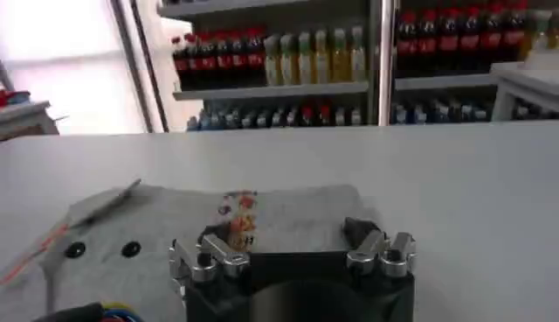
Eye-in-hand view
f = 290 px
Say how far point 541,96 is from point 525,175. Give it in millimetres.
Best guess: 606 millimetres.
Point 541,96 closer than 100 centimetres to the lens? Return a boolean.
true
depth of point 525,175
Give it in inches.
Somewhere near 12 inches.
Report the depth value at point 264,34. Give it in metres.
It's about 1.27 metres away.
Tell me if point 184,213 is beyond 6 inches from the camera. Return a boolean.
true
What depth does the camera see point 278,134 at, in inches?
The depth is 20 inches.
